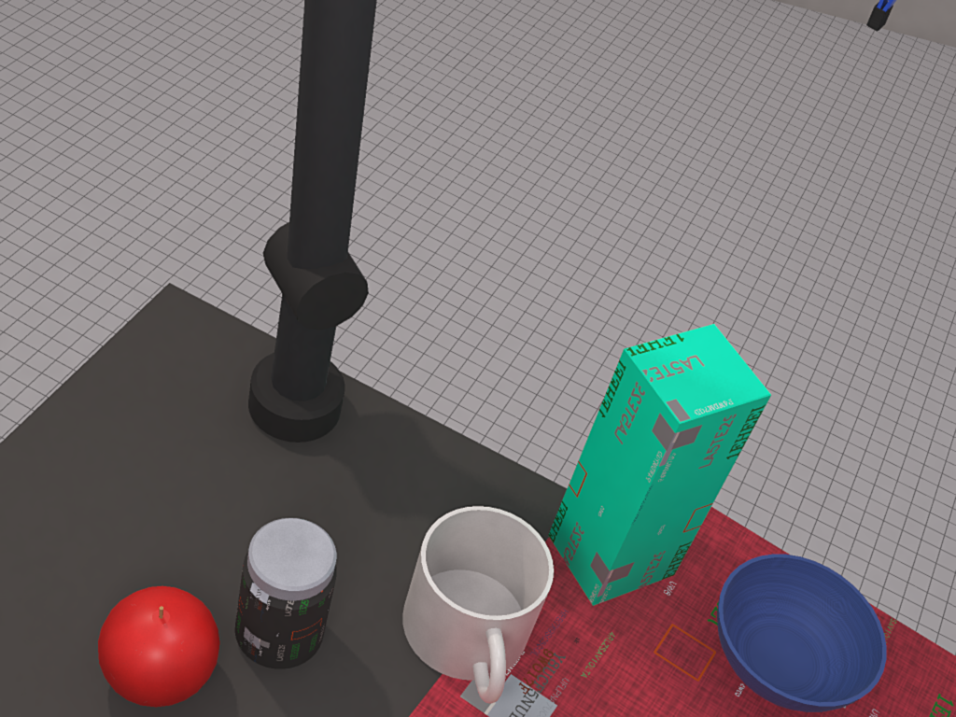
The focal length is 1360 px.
The estimated depth of the bowl @ 800,634 from the camera is 1011 mm.
The image puts pixel 883,357 at a depth of 2323 mm.
Comparing how far the mug @ 480,581 and the jar @ 286,593 are from the camera, the farther is the mug.
Between the box @ 655,460 and pixel 562,474, the one that lies farther from the camera is pixel 562,474.
The straight-line distance between the bowl @ 800,634 and pixel 418,189 is 1494 mm.
The depth of pixel 678,711 is 951 mm.
Between pixel 285,407 and pixel 418,189, the one more in the foreground is pixel 285,407.
Pixel 849,605 lies at roughly 1000 mm from the camera.
